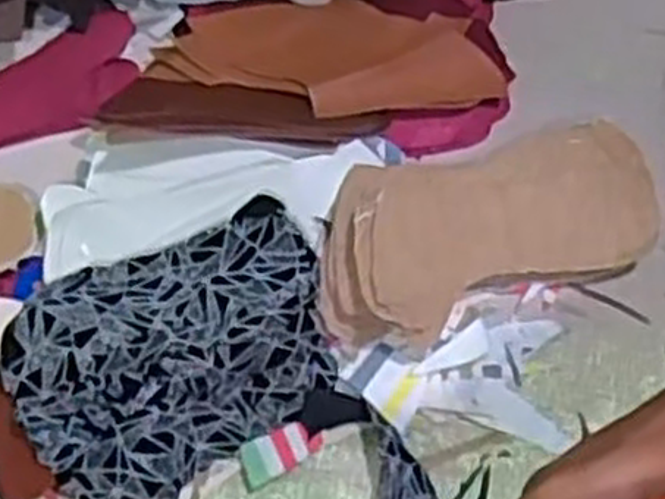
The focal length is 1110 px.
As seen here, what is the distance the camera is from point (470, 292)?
0.638 meters

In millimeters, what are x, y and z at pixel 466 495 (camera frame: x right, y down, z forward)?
(70, 128, 592)

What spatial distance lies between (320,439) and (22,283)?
0.200m

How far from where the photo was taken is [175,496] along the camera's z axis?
59.9cm

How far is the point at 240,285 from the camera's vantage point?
59.5cm

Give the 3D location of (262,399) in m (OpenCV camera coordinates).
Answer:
(-0.038, 0.081, 0.612)

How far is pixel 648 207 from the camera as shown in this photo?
2.030 feet

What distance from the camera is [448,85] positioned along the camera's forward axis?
2.209 ft

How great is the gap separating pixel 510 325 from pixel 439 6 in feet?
0.724

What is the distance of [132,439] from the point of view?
0.590m

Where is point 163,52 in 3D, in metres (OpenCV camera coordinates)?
(-0.108, -0.128, 0.709)

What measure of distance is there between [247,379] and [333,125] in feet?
0.526

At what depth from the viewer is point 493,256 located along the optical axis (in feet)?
2.045

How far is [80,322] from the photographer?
60.0cm

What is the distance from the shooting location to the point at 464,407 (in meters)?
0.613

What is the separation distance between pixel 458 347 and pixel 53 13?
360mm

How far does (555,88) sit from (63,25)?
1.091 ft
